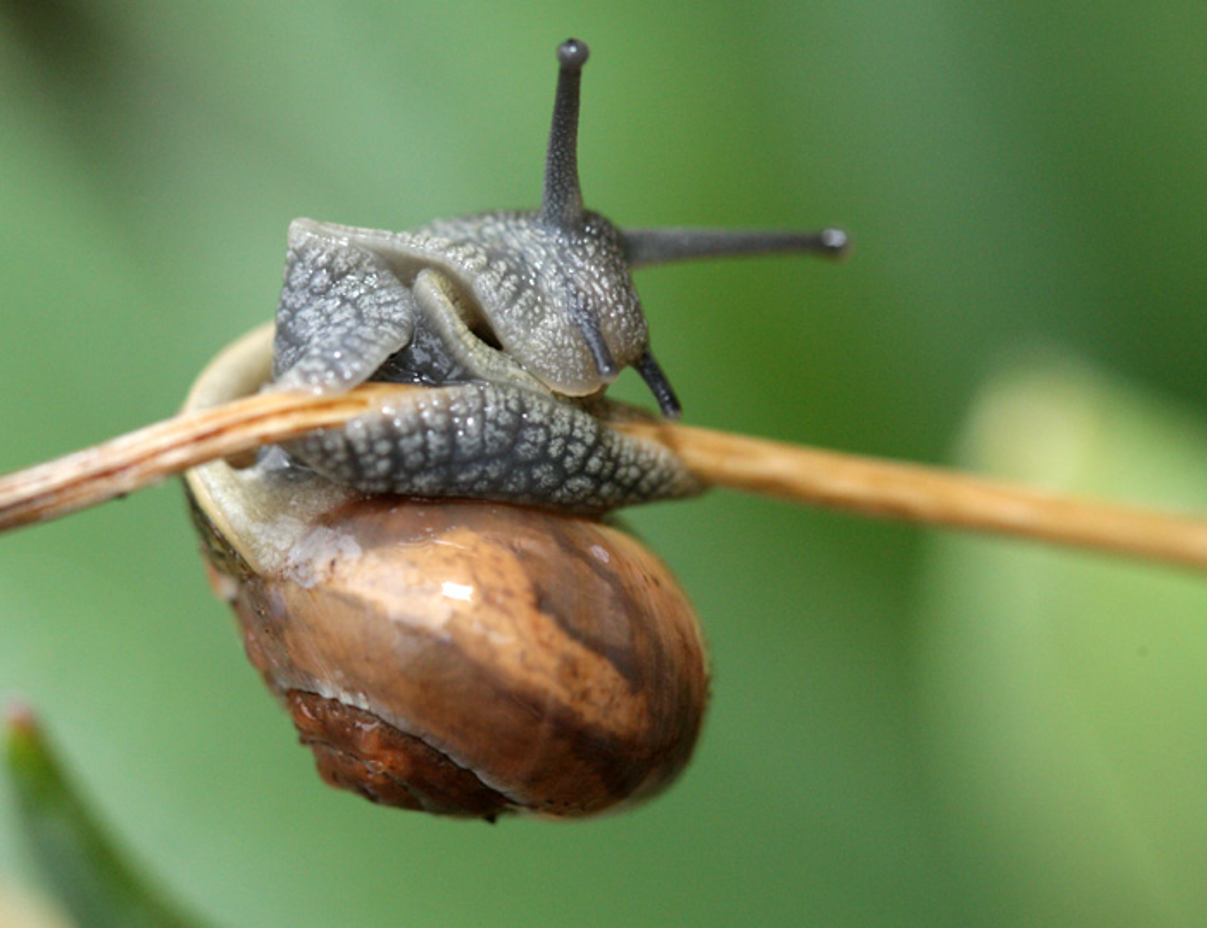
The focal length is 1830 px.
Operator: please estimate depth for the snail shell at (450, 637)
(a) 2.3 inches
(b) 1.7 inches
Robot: a
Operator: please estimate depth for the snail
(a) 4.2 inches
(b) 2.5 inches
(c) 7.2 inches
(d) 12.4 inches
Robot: b
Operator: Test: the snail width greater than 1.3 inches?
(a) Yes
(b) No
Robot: b
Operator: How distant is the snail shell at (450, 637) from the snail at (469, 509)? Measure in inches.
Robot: 0.2 inches.
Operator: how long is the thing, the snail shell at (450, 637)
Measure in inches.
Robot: 0.7 inches.
